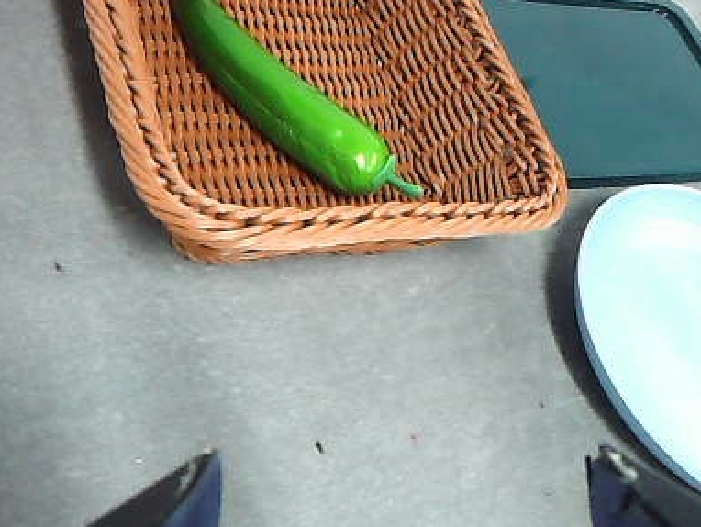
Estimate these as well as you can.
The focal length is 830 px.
Q1. At what distance from the camera does the long glossy green pepper at pixel column 281, row 98 appear (centimeters)?
A1. roughly 37.6cm

Q2. At what distance from the camera does the surface at column 608, row 79 appear (centimeters)?
A2. roughly 55.1cm

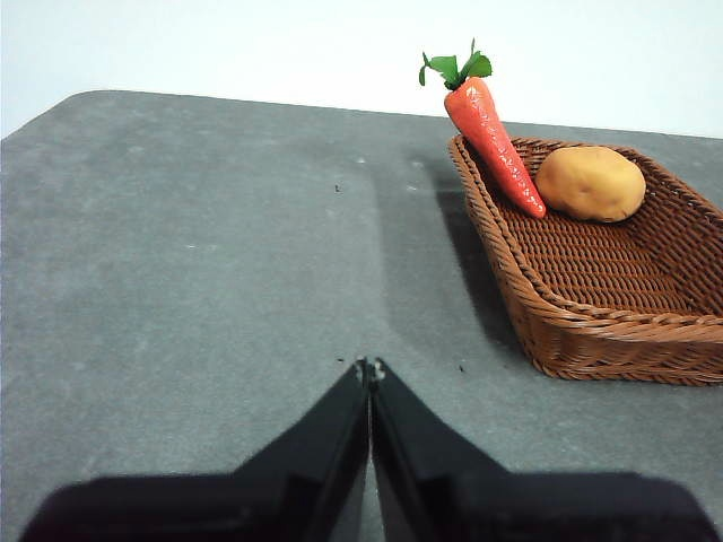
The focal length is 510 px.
Q3. At what distance from the camera does the surface at column 496, row 60 appear (centimeters)?
A3. roughly 72.5cm

Q4. At what distance from the camera does the surface at column 659, row 497 appear (centimeters)?
A4. roughly 5.4cm

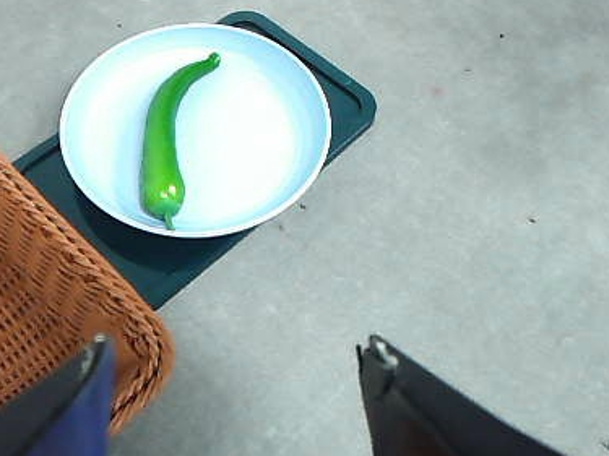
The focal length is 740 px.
Q5. At what distance from the camera does the plate at pixel column 260, row 148 appear (centimeters)?
A5. roughly 57.0cm

Q6. At what distance from the camera does the pepper at pixel column 164, row 140 appear (centimeters)?
A6. roughly 54.0cm

